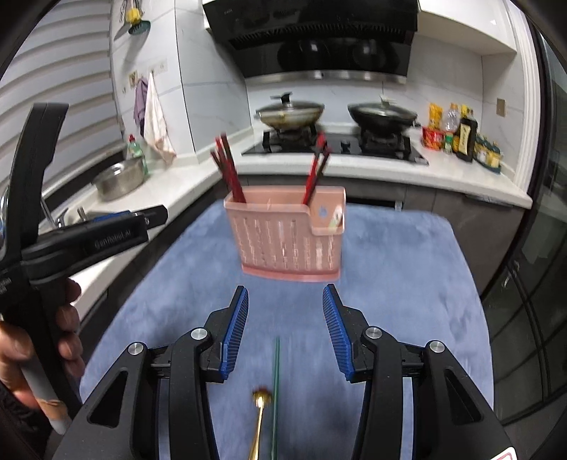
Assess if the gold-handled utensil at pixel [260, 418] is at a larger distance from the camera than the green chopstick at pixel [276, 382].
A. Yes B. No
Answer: B. No
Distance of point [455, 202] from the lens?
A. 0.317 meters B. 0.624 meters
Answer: B. 0.624 meters
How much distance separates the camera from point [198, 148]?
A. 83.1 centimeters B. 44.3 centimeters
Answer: A. 83.1 centimeters
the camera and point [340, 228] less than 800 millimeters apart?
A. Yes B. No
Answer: A. Yes
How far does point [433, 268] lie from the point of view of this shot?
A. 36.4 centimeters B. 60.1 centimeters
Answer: A. 36.4 centimeters
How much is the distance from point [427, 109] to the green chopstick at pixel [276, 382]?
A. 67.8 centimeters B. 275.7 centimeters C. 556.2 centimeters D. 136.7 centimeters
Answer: D. 136.7 centimeters
